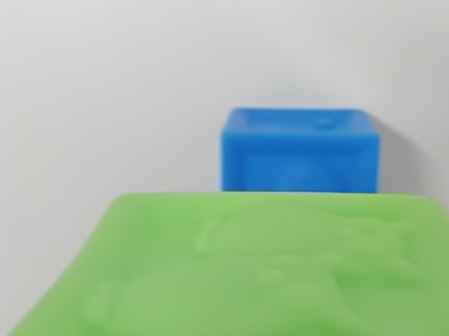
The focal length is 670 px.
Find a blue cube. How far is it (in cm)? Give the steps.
Pixel: (277, 148)
Edges: (221, 149), (377, 151)
Apparent size = sqrt((377 - 221)**2 + (151 - 149)**2) = 156 px
Real size ~ 5.3 cm
Depth = focal length * real size / apparent size = 670 * 5.3 / 156 = 22.8 cm
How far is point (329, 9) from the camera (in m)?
0.261
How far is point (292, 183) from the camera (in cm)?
22.9
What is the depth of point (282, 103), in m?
0.271
